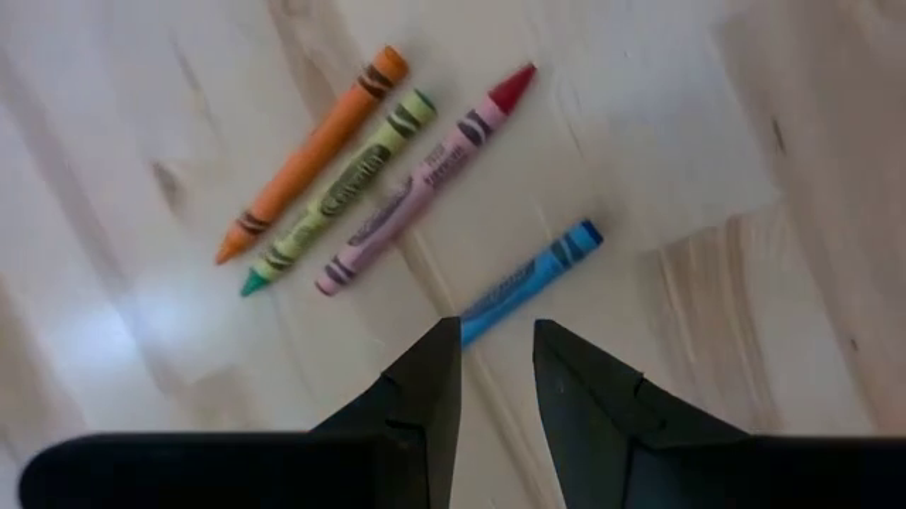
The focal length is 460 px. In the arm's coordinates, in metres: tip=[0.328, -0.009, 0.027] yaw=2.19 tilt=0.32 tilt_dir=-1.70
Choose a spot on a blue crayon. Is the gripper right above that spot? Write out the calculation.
Blue crayon: at (527, 280)
Where the gripper would land: (514, 311)
Gap right in the picture: about 0.004 m
Gap up in the picture: about 0.009 m
Picture right, in the arm's axes = (cos(yaw), sin(yaw)) = (cos(2.19), sin(2.19)) = (-0.580, 0.814)
Picture up, in the arm's axes = (-sin(yaw), cos(yaw)) = (-0.814, -0.580)
Move = gap right * picture right + gap up * picture up = 0.004 * (-0.580, 0.814) + 0.009 * (-0.814, -0.580) = (-0.010, -0.002) m
Goal = tip + move = (0.328, -0.009) + (-0.010, -0.002) = (0.318, -0.011) m
Distance to move = sqrt((-0.010)^2 + (-0.002)^2) = 0.010 m
Lined up (within 0.02 m)? 0.010 < 0.02, so yes
